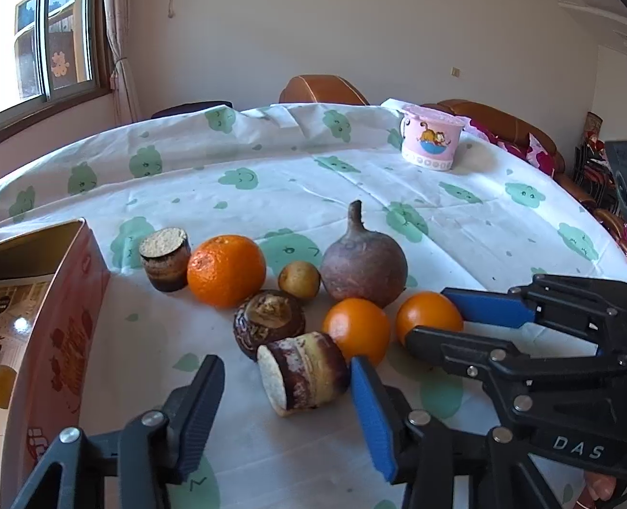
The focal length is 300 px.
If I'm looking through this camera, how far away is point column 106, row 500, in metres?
Close to 0.066 m.
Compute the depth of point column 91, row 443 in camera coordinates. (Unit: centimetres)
I'd estimate 5.2 cm.
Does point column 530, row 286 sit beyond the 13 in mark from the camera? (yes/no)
No.
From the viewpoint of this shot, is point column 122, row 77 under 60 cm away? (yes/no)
No.
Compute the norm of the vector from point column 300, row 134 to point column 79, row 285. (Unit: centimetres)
Roughly 35.1 cm.
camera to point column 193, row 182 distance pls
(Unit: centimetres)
About 31.0 cm.
